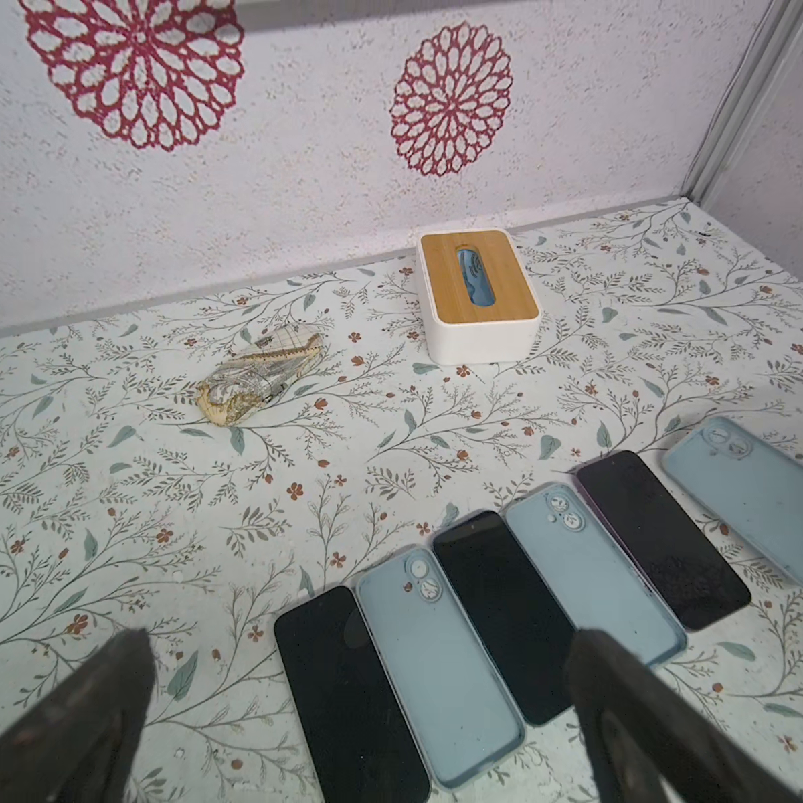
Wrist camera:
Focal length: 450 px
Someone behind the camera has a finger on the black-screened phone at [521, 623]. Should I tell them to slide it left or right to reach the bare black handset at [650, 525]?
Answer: Right.
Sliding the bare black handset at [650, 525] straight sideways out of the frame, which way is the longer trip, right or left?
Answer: Left.
